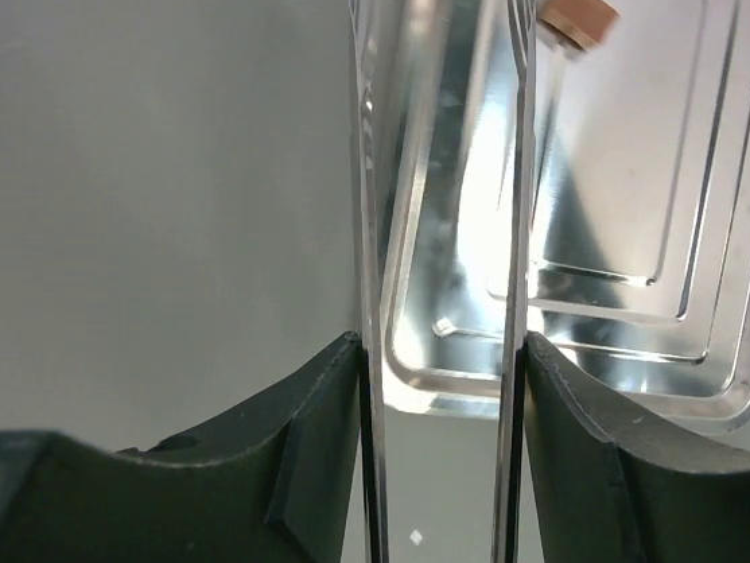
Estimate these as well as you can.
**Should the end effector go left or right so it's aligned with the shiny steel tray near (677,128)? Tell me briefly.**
For the shiny steel tray, it's right.

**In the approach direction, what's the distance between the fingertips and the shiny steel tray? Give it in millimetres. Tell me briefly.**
188mm more.

